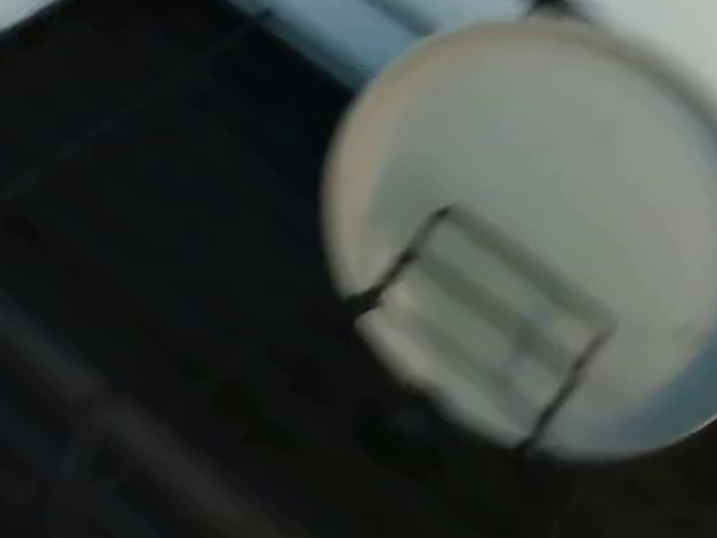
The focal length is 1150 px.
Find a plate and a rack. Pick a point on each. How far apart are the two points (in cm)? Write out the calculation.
Plate: at (571, 203), depth ~ 51.2 cm
Rack: at (39, 220), depth ~ 50.0 cm
Offset in the image plane ~ 23.3 cm
Depth offset = 51.2 - 50.0 = 1.2 cm
Straight-line distance = sqrt(offset in the image plane**2 + depth offset**2) = sqrt(23.3**2 + 1.2**2) = 23.3 cm
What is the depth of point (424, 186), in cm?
51.3
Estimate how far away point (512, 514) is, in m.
0.49
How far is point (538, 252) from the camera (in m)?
0.52
